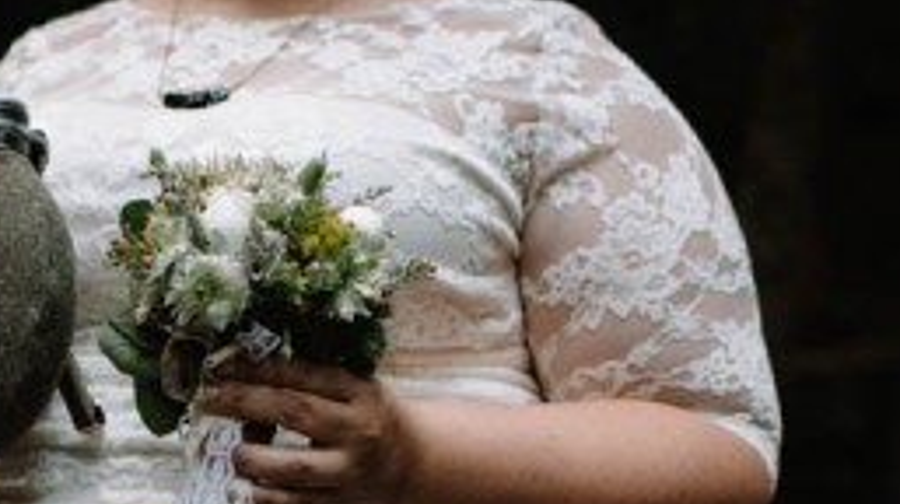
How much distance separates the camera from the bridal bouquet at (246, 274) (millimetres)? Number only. 2051
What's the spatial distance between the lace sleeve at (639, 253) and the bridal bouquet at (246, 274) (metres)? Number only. 0.335
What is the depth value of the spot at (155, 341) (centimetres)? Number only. 210.4
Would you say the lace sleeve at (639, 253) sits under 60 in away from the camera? No
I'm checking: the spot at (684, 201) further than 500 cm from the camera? No
